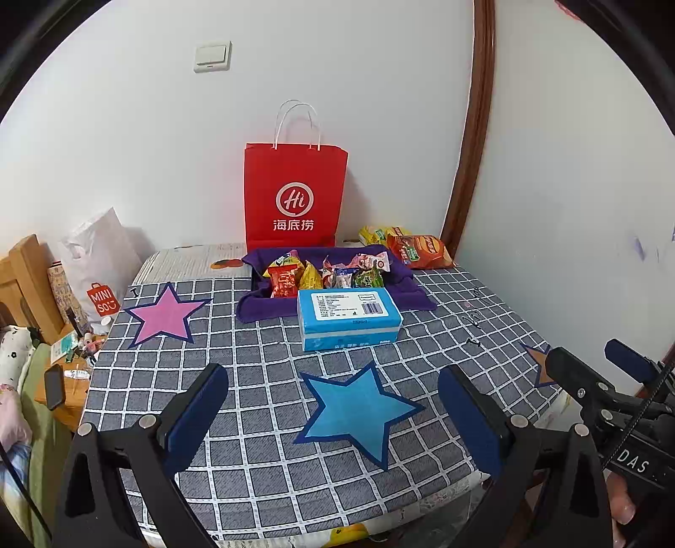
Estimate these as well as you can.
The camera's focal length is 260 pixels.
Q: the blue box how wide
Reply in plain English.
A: Roughly 9.7 centimeters.
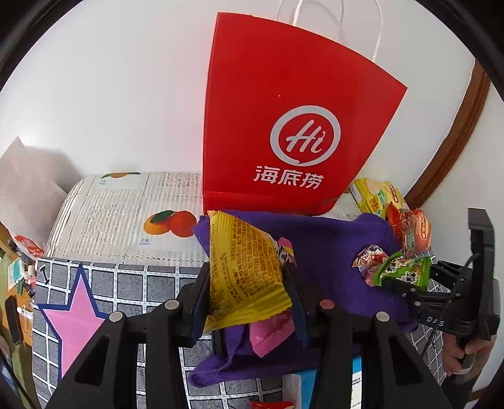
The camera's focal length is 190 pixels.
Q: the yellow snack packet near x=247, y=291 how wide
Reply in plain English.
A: Roughly 3.7 centimeters.
